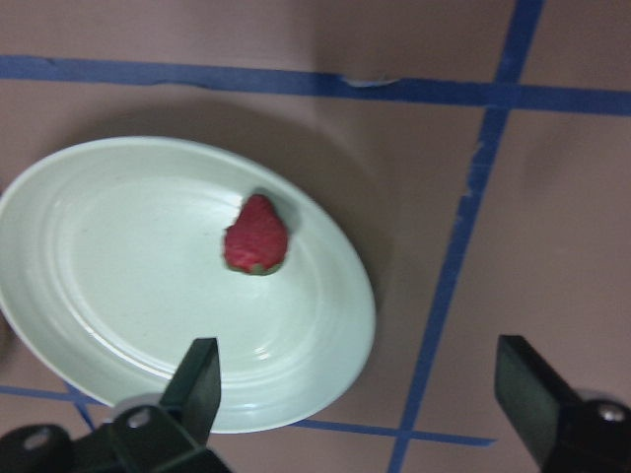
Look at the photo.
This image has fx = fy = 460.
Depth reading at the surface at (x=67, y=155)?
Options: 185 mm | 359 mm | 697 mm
185 mm
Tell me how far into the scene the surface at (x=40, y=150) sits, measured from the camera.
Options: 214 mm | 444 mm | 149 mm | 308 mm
214 mm
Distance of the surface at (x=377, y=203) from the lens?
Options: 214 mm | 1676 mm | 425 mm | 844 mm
214 mm
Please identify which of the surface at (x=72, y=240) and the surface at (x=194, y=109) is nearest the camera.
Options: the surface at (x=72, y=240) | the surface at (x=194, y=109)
the surface at (x=194, y=109)
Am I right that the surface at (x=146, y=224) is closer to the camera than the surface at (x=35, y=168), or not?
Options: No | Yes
No
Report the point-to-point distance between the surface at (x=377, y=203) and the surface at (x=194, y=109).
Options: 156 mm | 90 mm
90 mm
